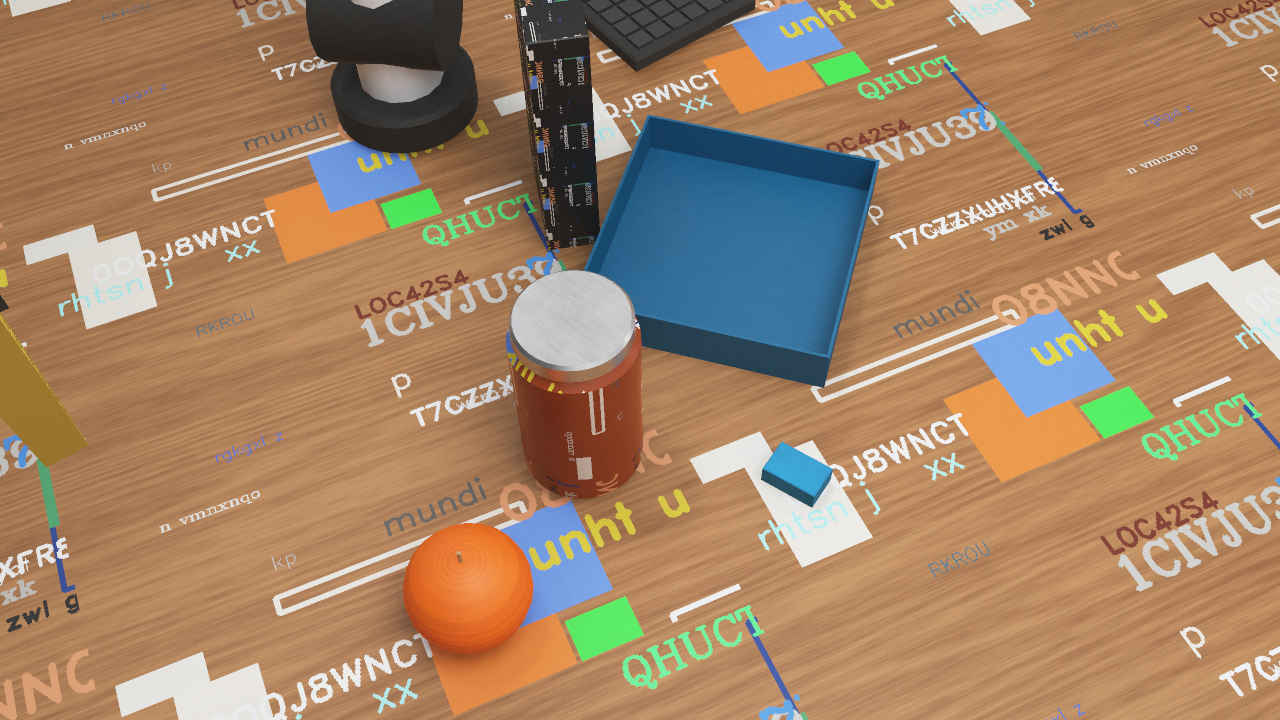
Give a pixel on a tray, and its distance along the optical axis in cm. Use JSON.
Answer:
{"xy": [736, 246], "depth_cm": 93.1}

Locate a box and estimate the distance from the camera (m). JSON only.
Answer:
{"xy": [560, 117], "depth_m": 0.828}

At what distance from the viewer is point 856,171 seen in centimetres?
94.9

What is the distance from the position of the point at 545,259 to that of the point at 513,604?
0.30 metres

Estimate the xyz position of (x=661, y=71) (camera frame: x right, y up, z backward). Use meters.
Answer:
(0.018, 0.242, -1.047)

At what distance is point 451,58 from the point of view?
3.156ft

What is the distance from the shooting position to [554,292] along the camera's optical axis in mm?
724

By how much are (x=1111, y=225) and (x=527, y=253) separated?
1.444 ft

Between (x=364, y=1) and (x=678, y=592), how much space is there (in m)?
0.48

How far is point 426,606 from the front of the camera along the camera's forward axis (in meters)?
0.71

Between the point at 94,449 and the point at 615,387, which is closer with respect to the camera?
the point at 615,387

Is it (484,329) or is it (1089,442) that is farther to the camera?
(484,329)

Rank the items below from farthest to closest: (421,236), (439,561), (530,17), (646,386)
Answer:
(421,236) → (646,386) → (530,17) → (439,561)

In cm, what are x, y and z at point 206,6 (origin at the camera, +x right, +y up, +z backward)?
(-38.2, 31.2, -110.3)

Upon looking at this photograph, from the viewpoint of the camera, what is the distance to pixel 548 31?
30.71 inches

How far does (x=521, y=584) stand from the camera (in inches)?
28.34

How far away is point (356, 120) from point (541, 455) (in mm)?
353

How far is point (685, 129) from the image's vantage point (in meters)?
0.96

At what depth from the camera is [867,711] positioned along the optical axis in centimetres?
72.8
